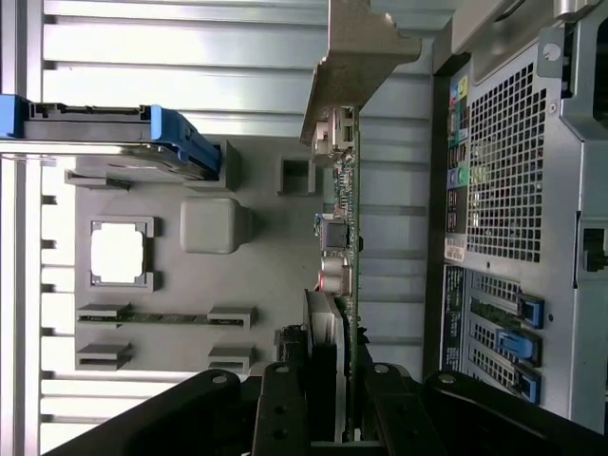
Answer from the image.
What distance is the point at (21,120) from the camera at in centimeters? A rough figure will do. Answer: 18 centimeters
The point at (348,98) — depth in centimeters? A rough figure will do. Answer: 12 centimeters
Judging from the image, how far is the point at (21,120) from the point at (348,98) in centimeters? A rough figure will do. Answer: 16 centimeters
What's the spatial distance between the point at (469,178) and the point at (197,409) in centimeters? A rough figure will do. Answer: 26 centimeters
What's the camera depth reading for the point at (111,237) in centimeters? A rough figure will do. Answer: 31 centimeters
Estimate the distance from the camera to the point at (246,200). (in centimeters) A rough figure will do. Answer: 33 centimeters
